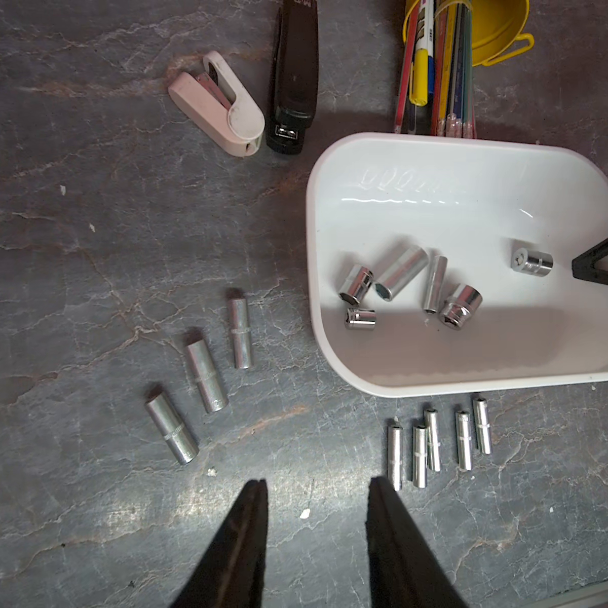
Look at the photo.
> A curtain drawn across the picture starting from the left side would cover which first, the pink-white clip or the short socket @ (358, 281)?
the pink-white clip
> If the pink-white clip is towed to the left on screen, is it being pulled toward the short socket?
no
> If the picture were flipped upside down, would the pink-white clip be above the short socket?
no
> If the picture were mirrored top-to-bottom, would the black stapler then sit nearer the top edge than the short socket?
no
